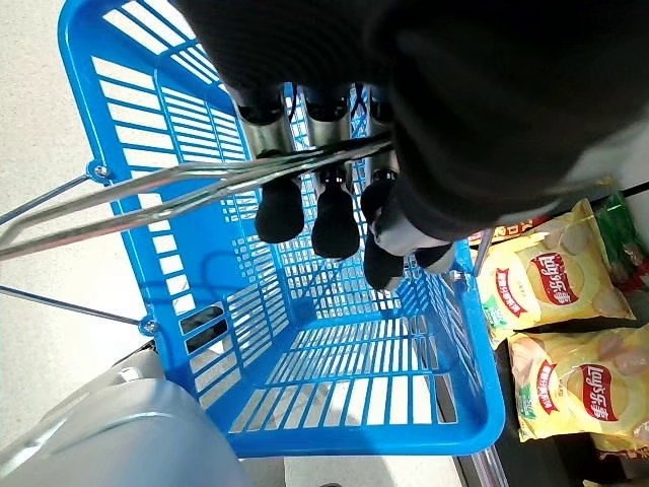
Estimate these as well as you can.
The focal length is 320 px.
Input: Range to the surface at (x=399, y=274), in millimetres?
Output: 140 millimetres
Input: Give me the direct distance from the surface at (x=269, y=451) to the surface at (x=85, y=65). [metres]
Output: 0.302 metres
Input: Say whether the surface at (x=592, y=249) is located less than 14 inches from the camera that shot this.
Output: no
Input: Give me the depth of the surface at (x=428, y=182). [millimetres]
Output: 71 millimetres
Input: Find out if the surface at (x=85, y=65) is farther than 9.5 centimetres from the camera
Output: yes
